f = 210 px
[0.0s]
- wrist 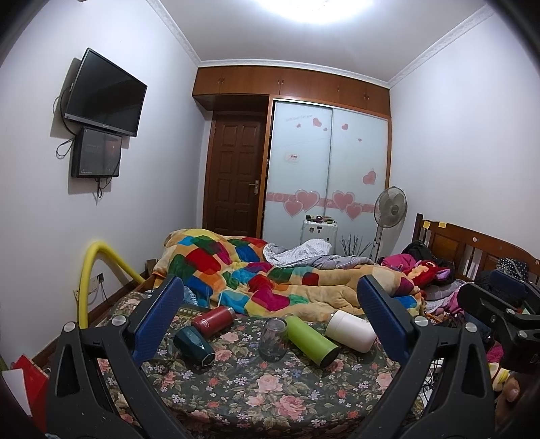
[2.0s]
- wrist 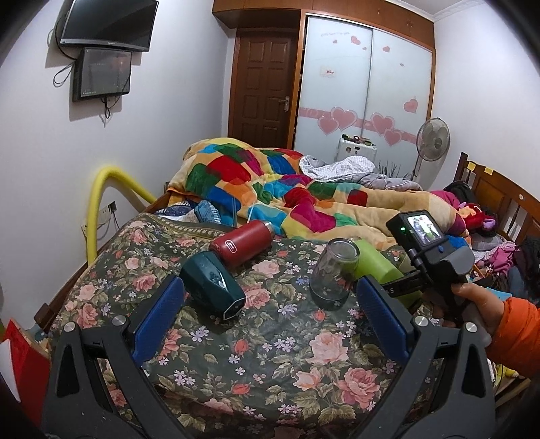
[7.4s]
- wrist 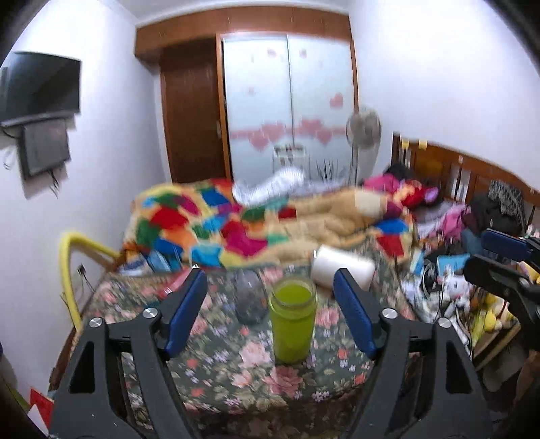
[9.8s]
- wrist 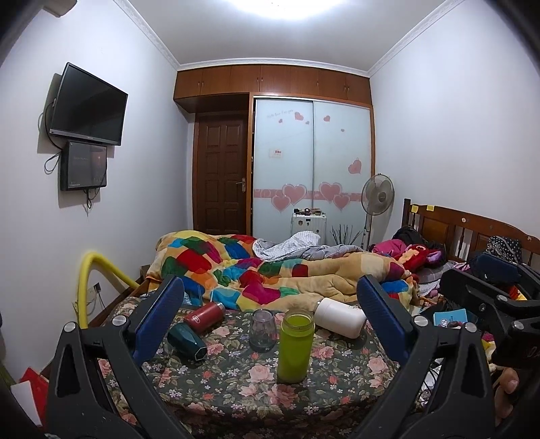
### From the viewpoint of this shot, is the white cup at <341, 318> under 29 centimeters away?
No

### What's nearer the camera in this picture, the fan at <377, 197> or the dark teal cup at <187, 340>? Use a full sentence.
Between the fan at <377, 197> and the dark teal cup at <187, 340>, the one more in the foreground is the dark teal cup.

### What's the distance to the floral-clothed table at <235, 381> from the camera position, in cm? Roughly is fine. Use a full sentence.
The camera depth at the floral-clothed table at <235, 381> is 33 centimeters.

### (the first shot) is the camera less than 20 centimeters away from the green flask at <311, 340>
No

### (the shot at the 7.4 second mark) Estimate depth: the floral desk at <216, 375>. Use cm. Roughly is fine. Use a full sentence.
The floral desk at <216, 375> appears at a camera distance of 28 centimeters.

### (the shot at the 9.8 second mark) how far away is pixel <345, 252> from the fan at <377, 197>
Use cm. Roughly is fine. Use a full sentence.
The distance of the fan at <377, 197> from pixel <345, 252> is about 109 centimeters.

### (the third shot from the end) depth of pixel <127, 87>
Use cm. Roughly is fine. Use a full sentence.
The image puts pixel <127, 87> at a depth of 83 centimeters.

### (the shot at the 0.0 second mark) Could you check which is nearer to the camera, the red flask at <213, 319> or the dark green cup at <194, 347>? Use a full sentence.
Between the red flask at <213, 319> and the dark green cup at <194, 347>, the one that comes first in depth is the dark green cup.

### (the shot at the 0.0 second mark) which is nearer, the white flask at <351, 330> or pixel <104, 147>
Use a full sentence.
The white flask at <351, 330> and pixel <104, 147> differ in depth, and the closer of them is the white flask at <351, 330>.

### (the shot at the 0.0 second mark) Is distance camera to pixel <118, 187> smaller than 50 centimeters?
No

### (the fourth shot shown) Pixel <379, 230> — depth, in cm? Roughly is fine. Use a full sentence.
The z-distance from the camera to pixel <379, 230> is 221 centimeters.

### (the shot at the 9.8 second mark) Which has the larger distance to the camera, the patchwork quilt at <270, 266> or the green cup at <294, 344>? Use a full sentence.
Measured from the camera, the farther of the patchwork quilt at <270, 266> and the green cup at <294, 344> is the patchwork quilt.

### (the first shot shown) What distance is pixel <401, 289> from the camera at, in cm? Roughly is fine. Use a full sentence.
The distance between the lens and pixel <401, 289> is 81 centimeters.

